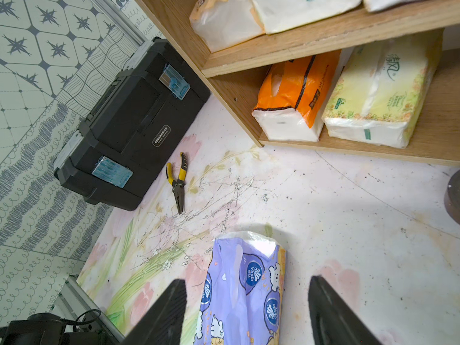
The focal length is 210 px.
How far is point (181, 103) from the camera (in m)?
0.555
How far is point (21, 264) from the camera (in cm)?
51.6
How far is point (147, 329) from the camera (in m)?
0.066
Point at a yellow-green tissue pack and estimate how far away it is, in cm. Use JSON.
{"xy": [375, 103], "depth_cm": 22.9}
